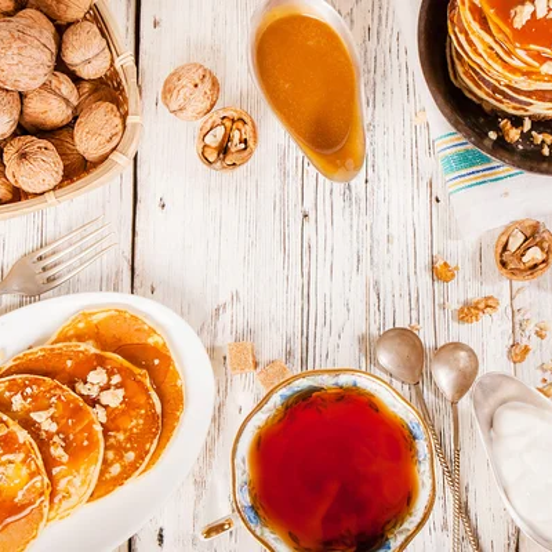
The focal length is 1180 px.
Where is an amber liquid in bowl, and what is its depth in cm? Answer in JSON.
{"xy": [312, 89], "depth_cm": 67.3}
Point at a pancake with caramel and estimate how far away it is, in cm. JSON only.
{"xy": [106, 402], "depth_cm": 66.4}
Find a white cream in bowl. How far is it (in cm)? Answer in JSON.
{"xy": [549, 474], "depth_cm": 67.3}
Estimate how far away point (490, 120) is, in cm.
66.7
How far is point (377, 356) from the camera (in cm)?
68.7
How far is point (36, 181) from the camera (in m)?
0.66
